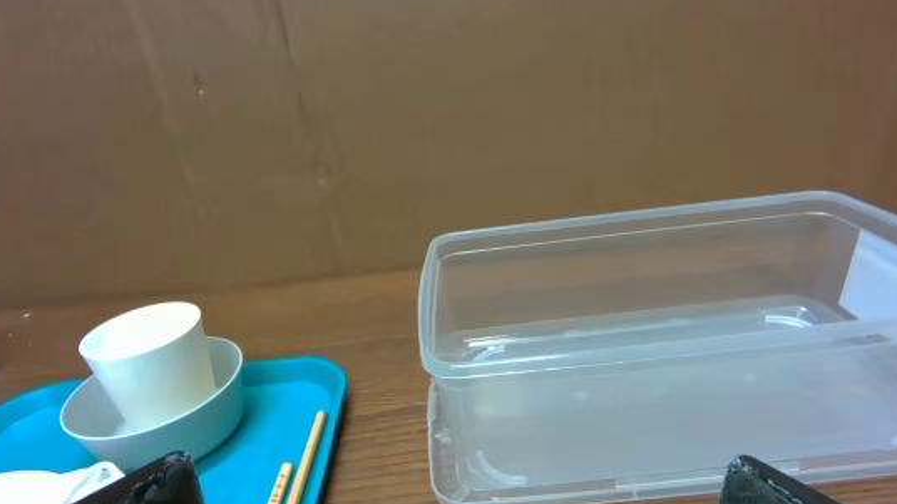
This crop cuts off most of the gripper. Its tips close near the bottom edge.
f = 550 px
Query: Does the wooden chopstick @ (x=303, y=469) lie closer than 130 mm to the tips of the claw? Answer yes or no.
Result: No.
Query: Is 800 mm more than the distance from the fingertips to the cup @ (x=144, y=352)? Answer yes or no.
Result: Yes.
Query: Should the hand be moved left or right to match up with the white bowl @ (x=196, y=431)?
Result: left
Query: how far forward must the claw go to be level with the white bowl @ (x=196, y=431)
Answer in mm. Just the number.
Result: 212
